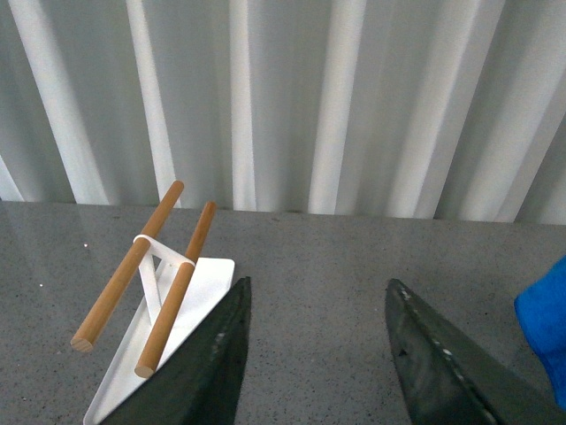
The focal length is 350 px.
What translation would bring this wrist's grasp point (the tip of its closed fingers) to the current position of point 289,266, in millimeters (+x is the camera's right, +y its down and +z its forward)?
(2, 52, 439)

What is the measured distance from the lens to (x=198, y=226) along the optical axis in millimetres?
416

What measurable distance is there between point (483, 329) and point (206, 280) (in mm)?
373

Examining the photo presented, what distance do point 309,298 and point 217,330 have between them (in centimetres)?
42.0

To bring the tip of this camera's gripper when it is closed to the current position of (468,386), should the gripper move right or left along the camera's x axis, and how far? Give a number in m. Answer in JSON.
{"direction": "right", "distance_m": 0.024}

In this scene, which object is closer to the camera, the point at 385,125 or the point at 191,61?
the point at 191,61

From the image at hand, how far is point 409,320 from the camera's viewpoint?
0.082 m

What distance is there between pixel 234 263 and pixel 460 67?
44.6 centimetres

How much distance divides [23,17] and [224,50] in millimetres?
274

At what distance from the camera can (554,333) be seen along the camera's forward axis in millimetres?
328

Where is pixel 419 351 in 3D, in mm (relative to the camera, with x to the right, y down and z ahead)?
(31, 30, 78)

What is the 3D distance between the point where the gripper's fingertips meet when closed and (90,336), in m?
0.215

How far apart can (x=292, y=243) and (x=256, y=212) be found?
0.120 metres

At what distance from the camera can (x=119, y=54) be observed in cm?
55.4

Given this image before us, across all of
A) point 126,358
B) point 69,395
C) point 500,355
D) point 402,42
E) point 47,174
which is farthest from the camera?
point 47,174

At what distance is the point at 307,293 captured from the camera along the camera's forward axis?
19.34 inches

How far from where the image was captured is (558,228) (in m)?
0.670

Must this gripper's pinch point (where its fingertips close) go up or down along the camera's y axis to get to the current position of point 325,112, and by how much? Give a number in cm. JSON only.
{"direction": "up", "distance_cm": 19.4}

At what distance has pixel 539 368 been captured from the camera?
405mm

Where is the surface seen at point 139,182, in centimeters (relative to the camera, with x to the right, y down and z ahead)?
(-28.2, -6.9, 69.5)

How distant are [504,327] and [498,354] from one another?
0.053 meters

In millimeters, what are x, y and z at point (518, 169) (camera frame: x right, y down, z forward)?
(411, -84, 610)

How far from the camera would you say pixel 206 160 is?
655 mm

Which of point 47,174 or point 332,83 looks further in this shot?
point 47,174

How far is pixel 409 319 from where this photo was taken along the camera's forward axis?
0.270 ft

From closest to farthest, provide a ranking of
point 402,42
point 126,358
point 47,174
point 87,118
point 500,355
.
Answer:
point 126,358 → point 500,355 → point 402,42 → point 87,118 → point 47,174

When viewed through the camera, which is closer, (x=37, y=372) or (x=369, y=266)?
(x=37, y=372)
